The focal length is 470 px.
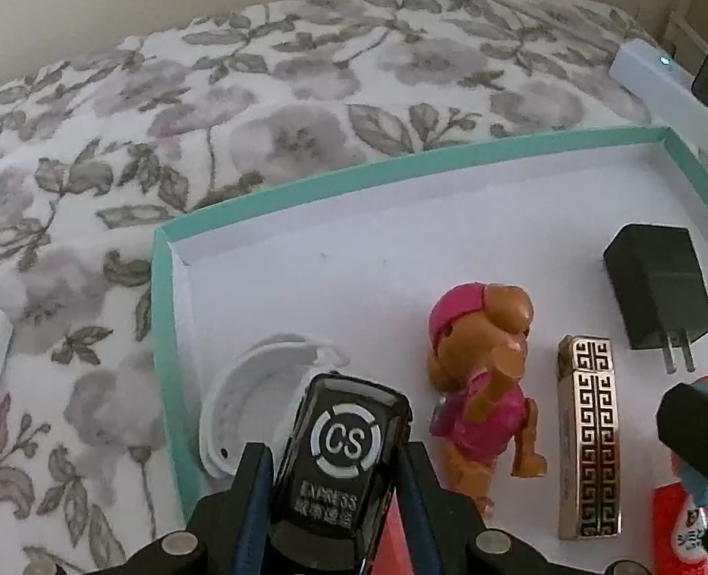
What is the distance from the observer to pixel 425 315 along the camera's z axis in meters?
0.196

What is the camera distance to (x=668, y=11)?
39.1 cm

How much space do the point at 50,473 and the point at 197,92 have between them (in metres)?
0.252

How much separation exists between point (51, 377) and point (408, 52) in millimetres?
301

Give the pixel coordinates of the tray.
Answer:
(168,347)

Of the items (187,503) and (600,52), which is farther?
(600,52)

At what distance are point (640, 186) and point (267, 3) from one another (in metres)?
0.355

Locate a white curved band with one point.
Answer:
[241, 399]

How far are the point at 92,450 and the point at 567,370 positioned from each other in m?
0.203

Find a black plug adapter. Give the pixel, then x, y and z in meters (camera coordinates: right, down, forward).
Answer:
(659, 293), at (0.130, -0.001, 0.169)

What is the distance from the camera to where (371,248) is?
0.698 feet

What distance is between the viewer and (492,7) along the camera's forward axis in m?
0.346

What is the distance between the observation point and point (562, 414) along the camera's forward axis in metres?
0.167

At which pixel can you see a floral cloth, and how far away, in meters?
(27, 157), 0.273 meters

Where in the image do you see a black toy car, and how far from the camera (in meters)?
[331, 491], 0.106 meters

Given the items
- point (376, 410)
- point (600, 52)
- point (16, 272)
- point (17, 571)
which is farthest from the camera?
point (600, 52)

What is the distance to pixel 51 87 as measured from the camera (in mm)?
323

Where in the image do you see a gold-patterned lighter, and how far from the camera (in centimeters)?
[590, 438], 15.1 centimeters

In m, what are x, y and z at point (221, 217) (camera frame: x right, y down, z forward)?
(-0.058, -0.032, 0.199)

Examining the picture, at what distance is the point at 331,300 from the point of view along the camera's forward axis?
20.0cm

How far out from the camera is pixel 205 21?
34.6cm

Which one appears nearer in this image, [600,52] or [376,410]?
[376,410]

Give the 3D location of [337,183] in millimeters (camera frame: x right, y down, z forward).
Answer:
(-7, -47, 205)
